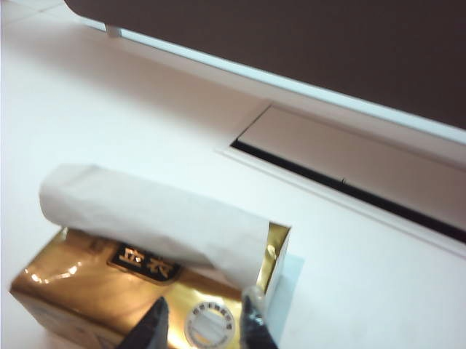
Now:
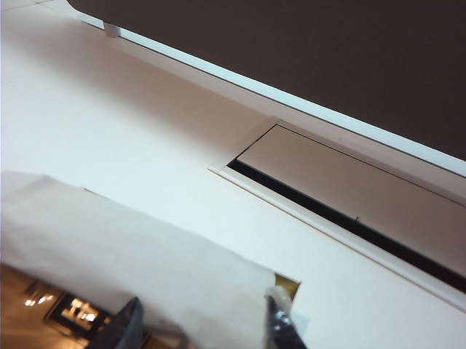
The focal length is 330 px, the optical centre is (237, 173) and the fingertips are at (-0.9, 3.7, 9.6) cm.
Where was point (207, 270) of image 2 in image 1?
[219, 219]
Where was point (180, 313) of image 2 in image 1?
[202, 246]
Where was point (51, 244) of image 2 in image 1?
[106, 211]
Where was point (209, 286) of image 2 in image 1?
[221, 229]
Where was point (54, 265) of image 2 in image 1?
[111, 224]
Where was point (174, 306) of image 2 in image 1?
[197, 242]
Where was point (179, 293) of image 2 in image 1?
[200, 234]
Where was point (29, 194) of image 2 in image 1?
[83, 179]
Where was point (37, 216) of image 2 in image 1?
[92, 193]
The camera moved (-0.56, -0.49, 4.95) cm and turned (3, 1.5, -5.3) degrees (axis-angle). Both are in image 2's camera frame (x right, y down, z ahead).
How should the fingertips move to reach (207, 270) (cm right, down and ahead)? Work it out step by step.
Same point in image 1: (219, 219)
Lens distortion: small
Without the rotation = (219, 219) rotated by (-3, -1.5, 5.3) degrees = (205, 235)
Shift in y = 235 - 270 = -35 px
Pixels from centre = 235 - 173 = 62 px
Depth = (focal length * move down - pixels from centre * move ahead) / shift = (330 * (-0.49) - 62 * 4.95) / (-35) = (-161.7 - 306.9) / (-35) = -468.6 / (-35) = 13.4 cm
Right of the camera = (x - centre x) * depth / focal length = (207 - 237) * 13.4 / 330 = -1.2 cm
Down from the camera = (y - centre y) * depth / focal length = (270 - 173) * 13.4 / 330 = 3.9 cm
Offset = (right, down, depth) - fingertips = (-1.2, 3.9, 13.4) - (-0.9, 3.7, 9.6) = (-0.3, 0.2, 3.8) cm
If I closed now, would that point be between the fingertips? no
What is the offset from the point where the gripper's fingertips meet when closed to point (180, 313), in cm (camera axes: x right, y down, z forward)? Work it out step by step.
Same point in image 1: (202, 246)
Lens distortion: small
Without the rotation = (202, 246) rotated by (-3, -1.5, 5.3) degrees = (185, 261)
Shift in y = 261 - 313 = -52 px
Pixels from centre = 261 - 173 = 88 px
Depth = (focal length * move down - pixels from centre * move ahead) / shift = (330 * (-0.49) - 88 * 4.95) / (-52) = (-161.7 - 435.6) / (-52) = -597.3 / (-52) = 11.5 cm
Right of the camera = (x - centre x) * depth / focal length = (180 - 237) * 11.5 / 330 = -2.0 cm
Down from the camera = (y - centre y) * depth / focal length = (313 - 173) * 11.5 / 330 = 4.9 cm
Offset = (right, down, depth) - fingertips = (-2.0, 4.9, 11.5) - (-0.9, 3.7, 9.6) = (-1.1, 1.2, 1.9) cm
If I closed now, would that point be between the fingertips? no
